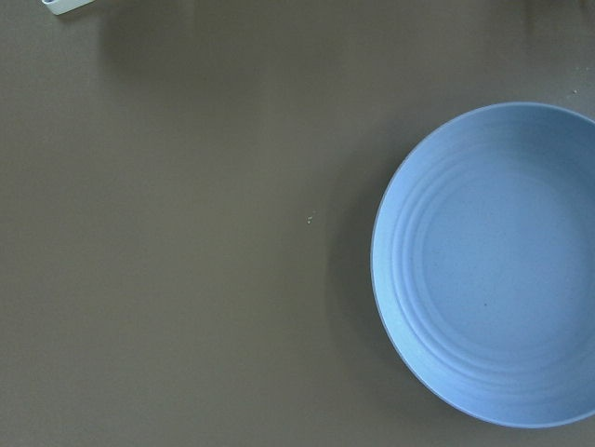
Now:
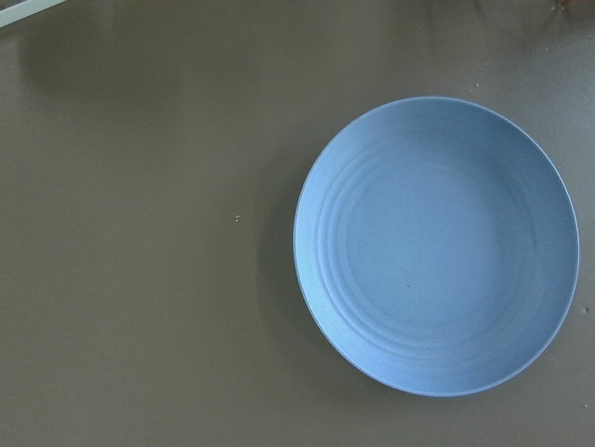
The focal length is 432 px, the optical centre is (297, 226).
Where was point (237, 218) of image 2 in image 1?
[309, 219]
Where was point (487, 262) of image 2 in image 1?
[573, 285]
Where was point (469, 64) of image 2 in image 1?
[568, 68]
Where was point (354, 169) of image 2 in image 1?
[437, 176]
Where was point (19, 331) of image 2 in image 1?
[84, 319]
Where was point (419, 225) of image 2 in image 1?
[502, 240]
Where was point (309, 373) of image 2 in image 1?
[373, 387]
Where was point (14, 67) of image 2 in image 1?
[93, 48]
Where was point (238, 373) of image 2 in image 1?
[300, 381]
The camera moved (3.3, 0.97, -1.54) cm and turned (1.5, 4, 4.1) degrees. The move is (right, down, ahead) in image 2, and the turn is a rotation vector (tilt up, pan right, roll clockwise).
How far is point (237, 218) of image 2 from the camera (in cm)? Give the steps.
In image 1: (309, 219)
Lens distortion: small
Corrected for the turn = (309, 219) rotated by (-1.5, -4, -4.1) degrees = (279, 231)
Shift in x = 279 - 237 = 42 px
Pixels from centre = 279 - 297 = -18 px
Depth = (focal length × move right - pixels from centre × move ahead) / shift = (432 × 3.3 - (-18) × (-1.54)) / 42 = (1425.6 - 27.72) / 42 = 1397.88 / 42 = 33.3 cm
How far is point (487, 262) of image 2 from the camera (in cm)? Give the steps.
In image 1: (573, 285)
Lens distortion: small
Corrected for the turn = (573, 285) rotated by (-1.5, -4, -4.1) degrees = (537, 276)
Shift in x = 537 - 487 = 50 px
Pixels from centre = 537 - 297 = 240 px
Depth = (focal length × move right - pixels from centre × move ahead) / shift = (432 × 3.3 - 240 × (-1.54)) / 50 = (1425.6 - (-369.6)) / 50 = 1795.2 / 50 = 35.9 cm
